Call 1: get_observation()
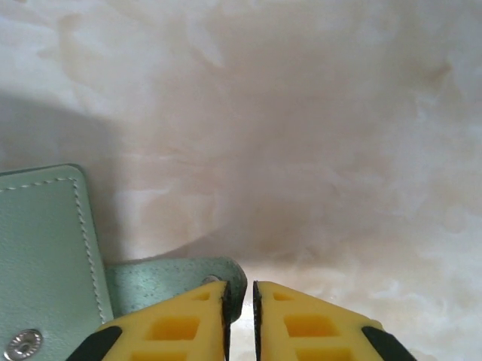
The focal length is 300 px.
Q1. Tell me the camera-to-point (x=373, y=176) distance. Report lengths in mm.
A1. 115

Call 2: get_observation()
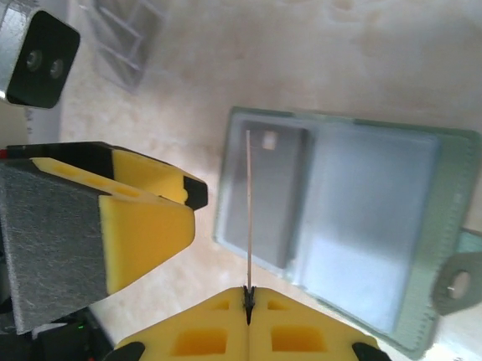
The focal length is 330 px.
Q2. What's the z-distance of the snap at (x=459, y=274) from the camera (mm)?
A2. 109

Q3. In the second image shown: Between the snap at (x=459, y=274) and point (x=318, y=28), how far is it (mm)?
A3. 149

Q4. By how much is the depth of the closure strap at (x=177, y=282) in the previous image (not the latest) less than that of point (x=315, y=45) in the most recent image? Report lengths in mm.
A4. 81

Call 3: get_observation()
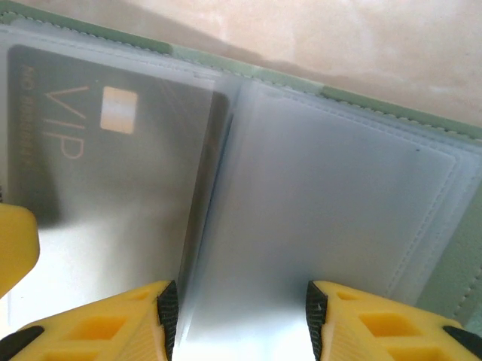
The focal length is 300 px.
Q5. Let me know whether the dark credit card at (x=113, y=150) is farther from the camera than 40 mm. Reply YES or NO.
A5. YES

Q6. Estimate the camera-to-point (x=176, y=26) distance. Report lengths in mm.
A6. 84

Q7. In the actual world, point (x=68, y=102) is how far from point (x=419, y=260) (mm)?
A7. 109

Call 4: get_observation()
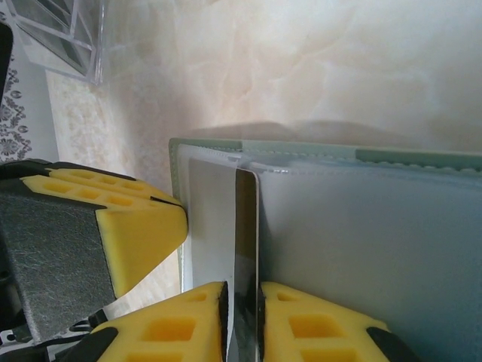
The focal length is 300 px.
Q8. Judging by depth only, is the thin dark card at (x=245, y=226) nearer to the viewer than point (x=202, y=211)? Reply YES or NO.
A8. YES

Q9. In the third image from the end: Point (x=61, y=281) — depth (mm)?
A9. 110

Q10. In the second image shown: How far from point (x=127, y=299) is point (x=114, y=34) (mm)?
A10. 291

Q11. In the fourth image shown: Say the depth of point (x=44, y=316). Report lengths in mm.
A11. 108

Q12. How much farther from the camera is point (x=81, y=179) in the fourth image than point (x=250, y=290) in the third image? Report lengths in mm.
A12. 41

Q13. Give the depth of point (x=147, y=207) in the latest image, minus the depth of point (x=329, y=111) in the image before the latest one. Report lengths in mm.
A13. 44

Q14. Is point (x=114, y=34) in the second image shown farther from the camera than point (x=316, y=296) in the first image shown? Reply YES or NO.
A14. YES

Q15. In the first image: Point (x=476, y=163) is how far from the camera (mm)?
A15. 117

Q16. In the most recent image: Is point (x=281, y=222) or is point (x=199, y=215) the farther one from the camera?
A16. point (x=199, y=215)

